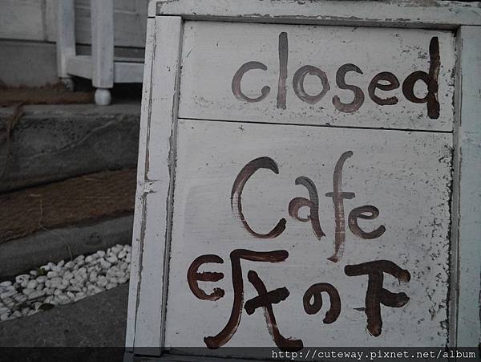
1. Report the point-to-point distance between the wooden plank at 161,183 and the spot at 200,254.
0.136 m.
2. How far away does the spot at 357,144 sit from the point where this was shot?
1.167 m.
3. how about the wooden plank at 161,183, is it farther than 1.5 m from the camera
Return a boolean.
False
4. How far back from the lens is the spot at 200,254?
1.166 m.
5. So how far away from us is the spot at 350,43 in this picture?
1.178 m.
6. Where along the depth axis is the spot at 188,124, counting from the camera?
1.181 m.
